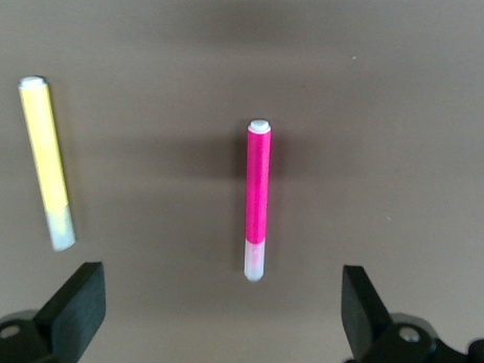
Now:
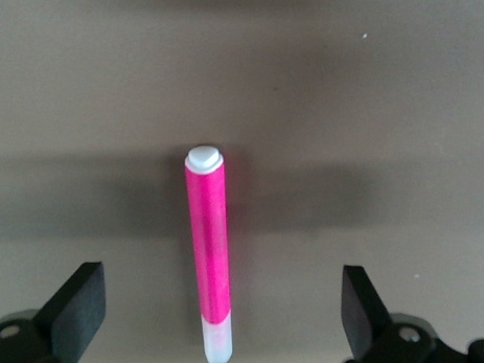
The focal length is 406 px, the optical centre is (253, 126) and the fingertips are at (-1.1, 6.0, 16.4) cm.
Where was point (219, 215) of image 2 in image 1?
[266, 163]
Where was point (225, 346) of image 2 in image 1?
[259, 265]
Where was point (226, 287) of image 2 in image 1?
[265, 218]
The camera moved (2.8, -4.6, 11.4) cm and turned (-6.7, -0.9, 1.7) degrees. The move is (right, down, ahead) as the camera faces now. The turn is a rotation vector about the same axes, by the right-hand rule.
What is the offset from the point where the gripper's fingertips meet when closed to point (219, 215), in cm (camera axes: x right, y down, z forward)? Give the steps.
Match in image 1: (266, 163)
Lens distortion: small
Without the rotation = (266, 163) rotated by (6.7, 0.9, -1.7) degrees = (273, 115)
Shift in y = 115 - 215 = -100 px
Pixels from centre = 115 - 126 = -11 px
Depth = (focal length · move down - pixels from centre · move ahead) / shift = (406 · (-4.6) - (-11) · 11.4) / (-100) = (-1867.6 - (-125.4)) / (-100) = -1742.2 / (-100) = 17.4 cm
Right of the camera = (x - centre x) · depth / focal length = (219 - 253) · 17.4 / 406 = -1.5 cm
Down from the camera = (y - centre y) · depth / focal length = (215 - 126) · 17.4 / 406 = 3.8 cm
Offset = (right, down, depth) - fingertips = (-1.5, 3.8, 17.4) - (-1.1, 6.0, 16.4) = (-0.4, -2.2, 1.0) cm
If I closed now, would that point be between the fingertips? no
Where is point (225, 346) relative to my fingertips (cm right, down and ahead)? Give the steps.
Match in image 1: (259, 265)
Lens distortion: small
Without the rotation = (259, 265) rotated by (6.7, 0.9, -1.7) degrees = (268, 214)
Shift in y = 214 - 346 = -132 px
Pixels from centre = 214 - 126 = 88 px
Depth = (focal length · move down - pixels from centre · move ahead) / shift = (406 · (-4.6) - 88 · 11.4) / (-132) = (-1867.6 - 1003.2) / (-132) = -2870.8 / (-132) = 21.7 cm
Right of the camera = (x - centre x) · depth / focal length = (225 - 253) · 21.7 / 406 = -1.5 cm
Down from the camera = (y - centre y) · depth / focal length = (346 - 126) · 21.7 / 406 = 11.8 cm
Offset = (right, down, depth) - fingertips = (-1.5, 11.8, 21.7) - (-1.1, 6.0, 16.4) = (-0.4, 5.8, 5.3) cm
If I closed now, would that point be between the fingertips? no
